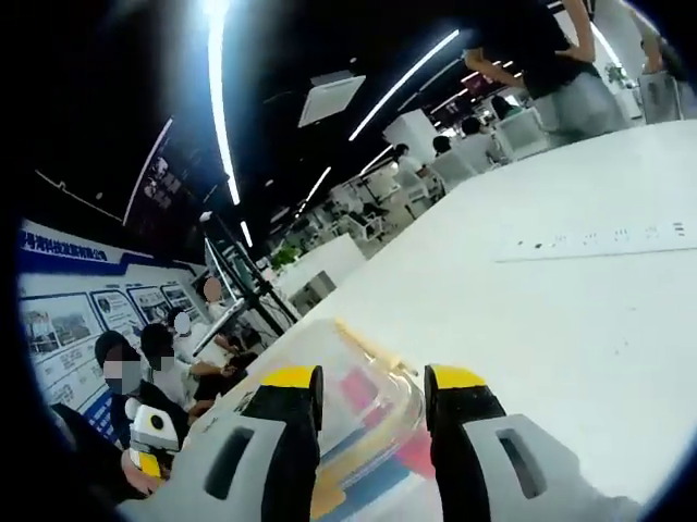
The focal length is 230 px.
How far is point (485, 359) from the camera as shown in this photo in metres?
0.176

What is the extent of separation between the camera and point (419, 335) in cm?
26.8

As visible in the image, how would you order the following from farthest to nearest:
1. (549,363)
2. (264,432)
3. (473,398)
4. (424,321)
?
(424,321), (549,363), (473,398), (264,432)

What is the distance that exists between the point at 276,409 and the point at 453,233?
49.5 cm

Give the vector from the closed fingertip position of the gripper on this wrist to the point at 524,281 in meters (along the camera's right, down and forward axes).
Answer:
(0.166, -0.035, 0.095)

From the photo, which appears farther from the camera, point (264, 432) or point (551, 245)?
point (551, 245)

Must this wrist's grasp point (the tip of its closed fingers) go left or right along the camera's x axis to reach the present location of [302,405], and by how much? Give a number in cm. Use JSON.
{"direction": "left", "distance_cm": 3.6}

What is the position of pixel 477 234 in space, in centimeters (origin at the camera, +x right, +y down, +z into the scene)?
(20.6, -5.6, 40.7)

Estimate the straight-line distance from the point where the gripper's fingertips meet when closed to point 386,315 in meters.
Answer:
0.238

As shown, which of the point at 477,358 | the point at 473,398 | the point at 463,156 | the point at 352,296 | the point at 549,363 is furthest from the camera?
the point at 463,156

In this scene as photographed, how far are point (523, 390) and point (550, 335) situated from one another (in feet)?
0.183

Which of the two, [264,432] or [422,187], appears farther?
[422,187]

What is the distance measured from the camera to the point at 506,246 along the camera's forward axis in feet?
1.006

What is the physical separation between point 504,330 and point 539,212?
0.844 feet

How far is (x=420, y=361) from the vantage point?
0.227 metres

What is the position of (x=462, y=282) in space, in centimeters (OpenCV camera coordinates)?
(13.1, 2.6, 30.9)

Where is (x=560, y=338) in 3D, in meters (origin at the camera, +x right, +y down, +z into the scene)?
(0.157, 0.062, 0.134)

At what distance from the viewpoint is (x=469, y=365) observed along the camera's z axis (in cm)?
18.1

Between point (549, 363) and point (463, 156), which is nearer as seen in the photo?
point (549, 363)

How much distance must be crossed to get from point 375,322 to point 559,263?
283mm

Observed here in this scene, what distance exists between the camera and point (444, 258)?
0.413m

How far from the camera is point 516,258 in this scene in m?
0.266

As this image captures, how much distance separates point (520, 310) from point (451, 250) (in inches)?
9.41

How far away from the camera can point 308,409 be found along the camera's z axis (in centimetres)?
6.7

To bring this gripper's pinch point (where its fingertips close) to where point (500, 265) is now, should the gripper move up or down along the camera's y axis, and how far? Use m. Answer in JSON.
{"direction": "up", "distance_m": 0.052}

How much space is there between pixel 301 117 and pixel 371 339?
3.597 metres

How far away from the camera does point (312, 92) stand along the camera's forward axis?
2334 mm
